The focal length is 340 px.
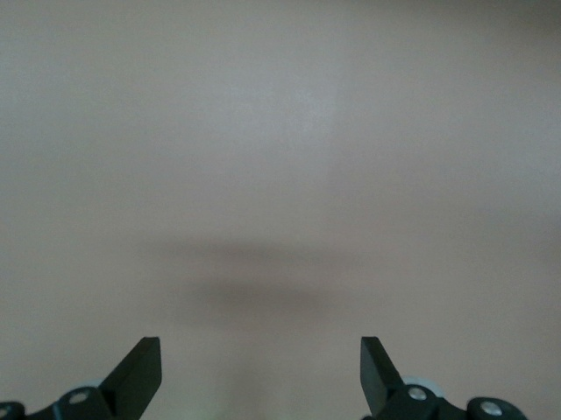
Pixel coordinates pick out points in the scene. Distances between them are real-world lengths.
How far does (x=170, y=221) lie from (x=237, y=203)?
123 mm

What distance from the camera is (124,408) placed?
0.12 m

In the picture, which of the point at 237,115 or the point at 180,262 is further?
the point at 180,262

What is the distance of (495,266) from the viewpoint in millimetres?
627

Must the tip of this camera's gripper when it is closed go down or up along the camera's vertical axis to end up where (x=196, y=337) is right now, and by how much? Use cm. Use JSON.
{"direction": "down", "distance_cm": 16.8}

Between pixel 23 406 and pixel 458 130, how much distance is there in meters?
0.65

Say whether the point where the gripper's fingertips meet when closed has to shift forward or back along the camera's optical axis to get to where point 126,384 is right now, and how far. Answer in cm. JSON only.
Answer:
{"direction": "back", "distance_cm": 4.0}

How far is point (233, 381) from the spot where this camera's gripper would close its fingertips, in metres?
0.55

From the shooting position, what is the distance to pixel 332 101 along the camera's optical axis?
0.57 meters

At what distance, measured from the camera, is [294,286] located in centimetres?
62.0

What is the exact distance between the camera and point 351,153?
0.59 metres

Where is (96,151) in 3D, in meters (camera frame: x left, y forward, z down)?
(0.316, 0.573, -0.105)

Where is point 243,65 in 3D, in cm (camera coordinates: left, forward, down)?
(6.6, 55.8, -24.6)

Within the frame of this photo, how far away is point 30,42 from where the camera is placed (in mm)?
543

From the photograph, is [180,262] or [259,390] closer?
[180,262]

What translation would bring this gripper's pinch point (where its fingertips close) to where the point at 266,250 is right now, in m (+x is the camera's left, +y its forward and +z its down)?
(0.019, 0.444, 0.004)

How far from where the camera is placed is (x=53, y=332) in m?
0.62

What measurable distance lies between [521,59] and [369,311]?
50.9cm

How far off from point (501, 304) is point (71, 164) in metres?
0.82

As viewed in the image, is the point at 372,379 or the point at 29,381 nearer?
the point at 372,379

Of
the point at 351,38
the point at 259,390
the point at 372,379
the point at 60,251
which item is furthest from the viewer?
the point at 259,390

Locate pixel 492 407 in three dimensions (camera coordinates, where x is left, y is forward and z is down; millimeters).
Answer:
(-60, 96, 55)

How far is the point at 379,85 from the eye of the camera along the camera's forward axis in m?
0.57

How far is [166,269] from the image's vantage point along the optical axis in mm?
608

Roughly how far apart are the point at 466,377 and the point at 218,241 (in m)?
0.55

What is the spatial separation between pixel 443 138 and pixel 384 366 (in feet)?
1.82

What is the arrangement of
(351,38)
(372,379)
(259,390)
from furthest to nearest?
1. (259,390)
2. (351,38)
3. (372,379)
